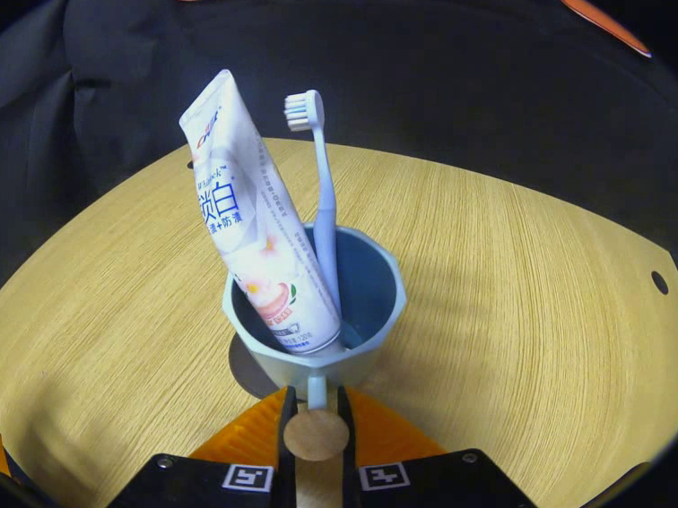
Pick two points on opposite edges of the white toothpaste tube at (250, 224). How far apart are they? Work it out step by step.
Real span ≈ 3.5 cm
Endpoints: (213, 242), (293, 205)
Span in pixels = √((293 - 213)² + (242 - 205)²) = 88 px
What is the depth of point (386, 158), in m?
0.412
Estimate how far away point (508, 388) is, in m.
0.163
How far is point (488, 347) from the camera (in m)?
0.192
